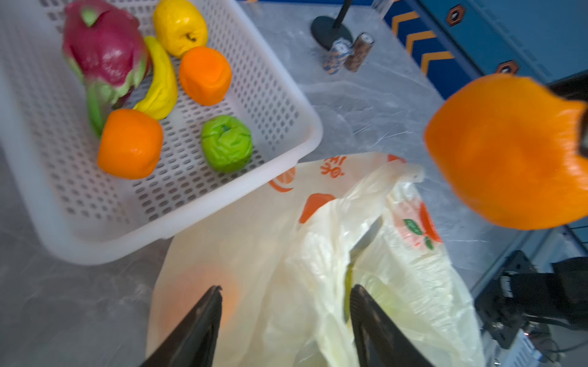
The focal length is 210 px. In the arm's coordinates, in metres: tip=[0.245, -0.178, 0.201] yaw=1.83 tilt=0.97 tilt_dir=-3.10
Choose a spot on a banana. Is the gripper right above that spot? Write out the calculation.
Banana: pixel (158, 103)
Going straight down, the gripper lands at: (241, 295)
Offset right in the image ≈ -0.135 m
Offset up in the image ≈ 0.218 m
Image right, in the arm's axes = (cos(yaw), sin(yaw)) = (cos(1.83), sin(1.83)) = (-0.256, 0.967)
Image up, in the arm's axes = (-sin(yaw), cos(yaw)) = (-0.967, -0.256)
Move = offset right * image right + offset up * image up = -0.135 * (-0.256, 0.967) + 0.218 * (-0.967, -0.256) = (-0.176, -0.186) m
New position = tip + move = (0.245, -0.178) + (-0.176, -0.186) = (0.069, -0.364) m
Distance to move = sqrt((-0.176)^2 + (-0.186)^2) = 0.256 m
Lined up (within 0.02 m)? 0.256 >= 0.02, so no
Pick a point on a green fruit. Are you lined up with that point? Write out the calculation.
Green fruit: pixel (227, 144)
Going straight down, the gripper lands at: (241, 295)
Offset right in the image ≈ -0.037 m
Offset up in the image ≈ 0.152 m
Image right, in the arm's axes = (cos(yaw), sin(yaw)) = (cos(1.83), sin(1.83)) = (-0.256, 0.967)
Image up, in the arm's axes = (-sin(yaw), cos(yaw)) = (-0.967, -0.256)
Move = offset right * image right + offset up * image up = -0.037 * (-0.256, 0.967) + 0.152 * (-0.967, -0.256) = (-0.138, -0.075) m
New position = tip + move = (0.245, -0.178) + (-0.138, -0.075) = (0.107, -0.253) m
Distance to move = sqrt((-0.138)^2 + (-0.075)^2) = 0.157 m
Lined up (within 0.02 m)? 0.157 >= 0.02, so no
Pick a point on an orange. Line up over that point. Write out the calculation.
Orange: pixel (131, 142)
Going straight down, the gripper lands at: (241, 295)
Offset right in the image ≈ -0.133 m
Offset up in the image ≈ 0.137 m
Image right, in the arm's axes = (cos(yaw), sin(yaw)) = (cos(1.83), sin(1.83)) = (-0.256, 0.967)
Image up, in the arm's axes = (-sin(yaw), cos(yaw)) = (-0.967, -0.256)
Move = offset right * image right + offset up * image up = -0.133 * (-0.256, 0.967) + 0.137 * (-0.967, -0.256) = (-0.098, -0.164) m
New position = tip + move = (0.245, -0.178) + (-0.098, -0.164) = (0.147, -0.342) m
Distance to move = sqrt((-0.098)^2 + (-0.164)^2) = 0.191 m
Lined up already (within 0.02 m)? 0.191 >= 0.02, so no
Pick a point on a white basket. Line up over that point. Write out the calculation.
White basket: pixel (96, 216)
Going straight down, the gripper lands at: (241, 295)
Offset right in the image ≈ -0.141 m
Offset up in the image ≈ 0.062 m
Image right, in the arm's axes = (cos(yaw), sin(yaw)) = (cos(1.83), sin(1.83)) = (-0.256, 0.967)
Image up, in the arm's axes = (-sin(yaw), cos(yaw)) = (-0.967, -0.256)
Move = offset right * image right + offset up * image up = -0.141 * (-0.256, 0.967) + 0.062 * (-0.967, -0.256) = (-0.024, -0.152) m
New position = tip + move = (0.245, -0.178) + (-0.024, -0.152) = (0.221, -0.330) m
Distance to move = sqrt((-0.024)^2 + (-0.152)^2) = 0.154 m
Lined up already (within 0.02 m)? 0.154 >= 0.02, so no
